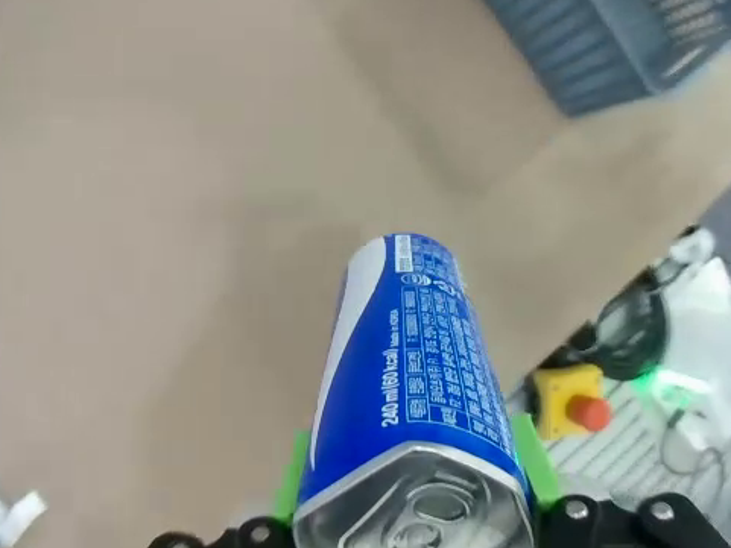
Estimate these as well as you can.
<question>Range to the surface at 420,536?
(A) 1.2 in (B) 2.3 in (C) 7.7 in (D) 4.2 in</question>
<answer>D</answer>
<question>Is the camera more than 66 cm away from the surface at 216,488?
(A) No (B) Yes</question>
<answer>A</answer>
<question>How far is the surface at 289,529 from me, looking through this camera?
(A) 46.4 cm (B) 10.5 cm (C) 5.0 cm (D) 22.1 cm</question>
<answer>B</answer>
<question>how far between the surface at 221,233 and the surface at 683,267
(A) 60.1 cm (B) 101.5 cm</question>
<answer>A</answer>
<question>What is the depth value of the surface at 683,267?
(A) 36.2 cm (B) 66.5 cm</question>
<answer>B</answer>
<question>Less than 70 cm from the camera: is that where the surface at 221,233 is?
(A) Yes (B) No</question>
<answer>A</answer>
